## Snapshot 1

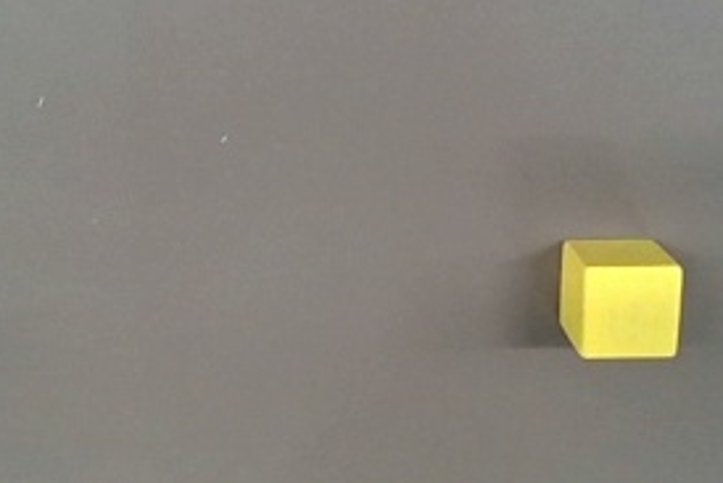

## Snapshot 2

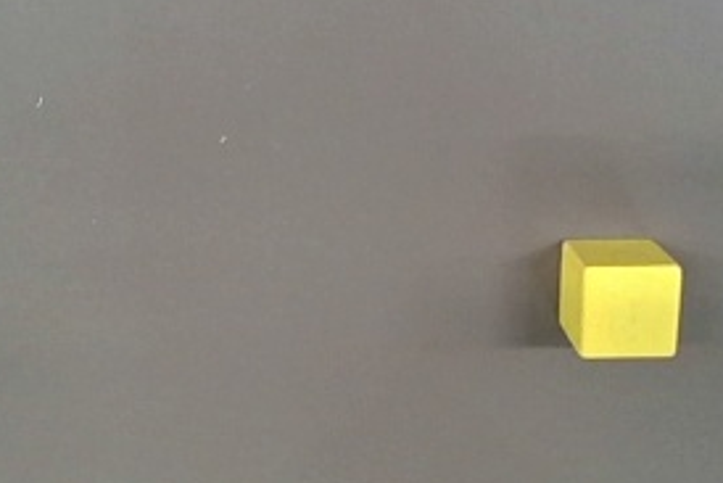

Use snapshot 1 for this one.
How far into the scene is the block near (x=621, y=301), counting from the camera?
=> ~0.513 metres
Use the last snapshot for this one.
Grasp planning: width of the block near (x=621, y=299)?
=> ~0.063 metres
